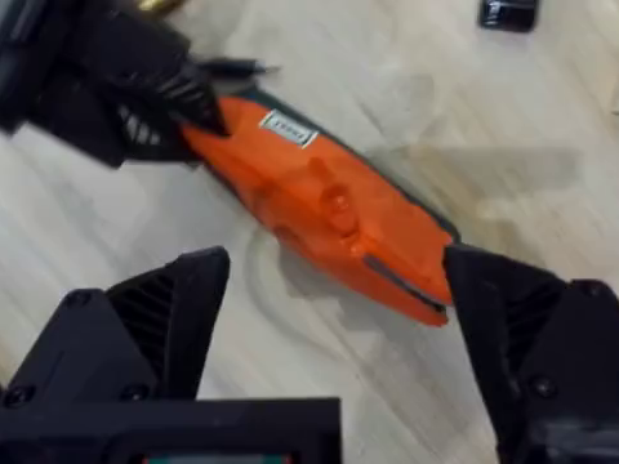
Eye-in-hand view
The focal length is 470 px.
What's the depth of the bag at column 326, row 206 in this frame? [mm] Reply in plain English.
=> The distance between the lens and the bag at column 326, row 206 is 282 millimetres.
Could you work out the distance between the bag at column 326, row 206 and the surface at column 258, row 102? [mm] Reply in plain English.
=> In the real scene, the bag at column 326, row 206 and the surface at column 258, row 102 are separated by 119 millimetres, point to point.
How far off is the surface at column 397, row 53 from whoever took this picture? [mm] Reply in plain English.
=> The depth of the surface at column 397, row 53 is 354 millimetres.
